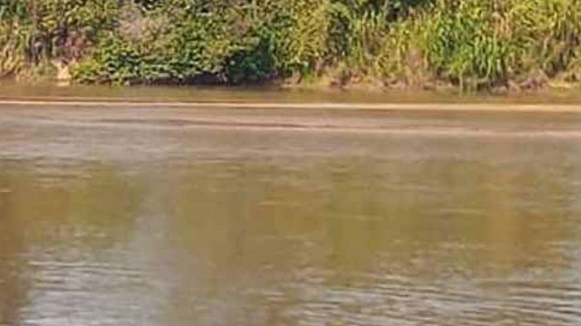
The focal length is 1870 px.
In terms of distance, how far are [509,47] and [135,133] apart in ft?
70.1

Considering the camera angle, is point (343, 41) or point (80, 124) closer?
point (80, 124)

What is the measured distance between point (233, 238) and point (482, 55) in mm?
36259

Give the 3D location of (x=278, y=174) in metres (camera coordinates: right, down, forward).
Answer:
(-0.20, 0.19, 32.33)

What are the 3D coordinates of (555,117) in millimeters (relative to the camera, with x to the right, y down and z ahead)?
(6739, -1175, 48684)

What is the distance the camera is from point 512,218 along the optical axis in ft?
88.6

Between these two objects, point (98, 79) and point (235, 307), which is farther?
point (98, 79)

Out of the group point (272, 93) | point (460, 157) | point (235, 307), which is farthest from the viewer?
point (272, 93)

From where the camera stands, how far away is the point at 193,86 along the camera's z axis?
62341 millimetres

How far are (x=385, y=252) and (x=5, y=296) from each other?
18.9ft

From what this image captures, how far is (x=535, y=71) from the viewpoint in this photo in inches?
2357

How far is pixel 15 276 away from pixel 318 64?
4198cm

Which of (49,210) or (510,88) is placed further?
(510,88)

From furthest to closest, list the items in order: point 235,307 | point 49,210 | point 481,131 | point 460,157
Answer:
point 481,131 → point 460,157 → point 49,210 → point 235,307

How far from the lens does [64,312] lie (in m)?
18.3

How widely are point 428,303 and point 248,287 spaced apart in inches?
79.4

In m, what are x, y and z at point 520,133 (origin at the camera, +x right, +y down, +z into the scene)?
(5.16, -0.67, 42.74)

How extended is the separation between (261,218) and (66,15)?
124 feet

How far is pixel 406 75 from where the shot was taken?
2400 inches

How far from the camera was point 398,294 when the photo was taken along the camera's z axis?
19.9 metres

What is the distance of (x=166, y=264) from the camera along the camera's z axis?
2175 centimetres

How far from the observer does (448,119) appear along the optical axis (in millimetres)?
47299

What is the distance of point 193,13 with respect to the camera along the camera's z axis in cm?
6228
